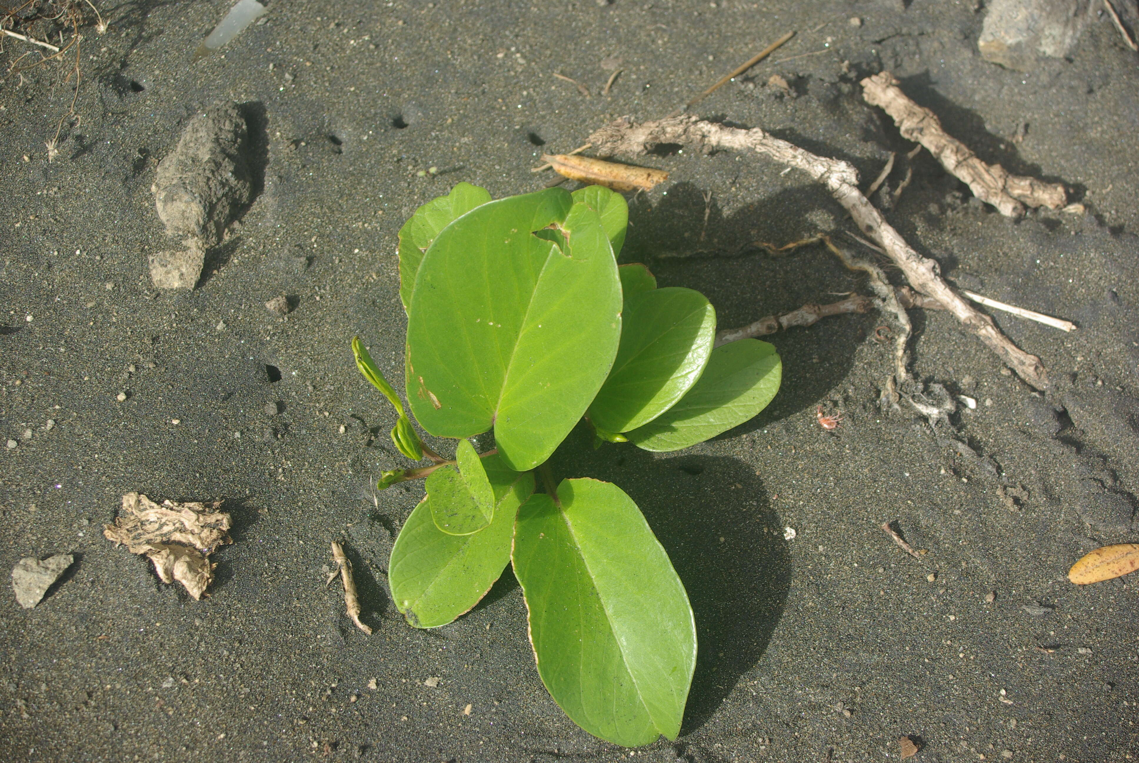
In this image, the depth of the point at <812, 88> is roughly 32.4 centimeters.
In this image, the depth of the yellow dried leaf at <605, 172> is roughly 30.7 centimeters.
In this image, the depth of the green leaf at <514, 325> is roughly 23.7 centimeters.
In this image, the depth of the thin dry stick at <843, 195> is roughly 30.4 centimeters.
